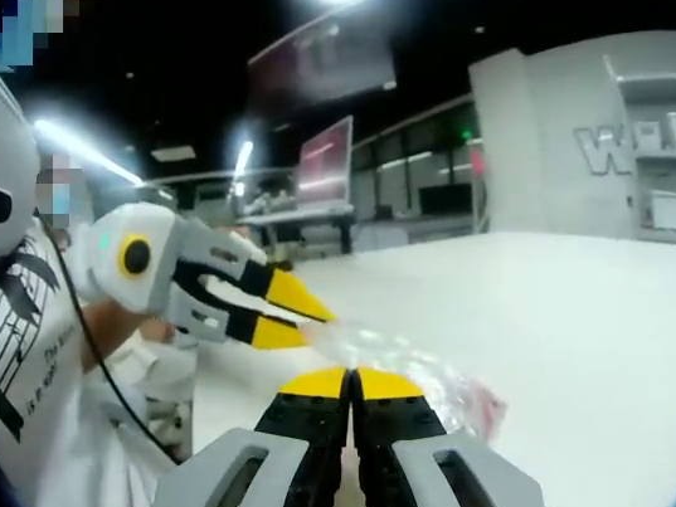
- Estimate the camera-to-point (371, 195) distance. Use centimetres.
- approximately 466.5cm
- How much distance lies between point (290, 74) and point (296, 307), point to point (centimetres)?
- approximately 83.2cm
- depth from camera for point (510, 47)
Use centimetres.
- approximately 192.8cm
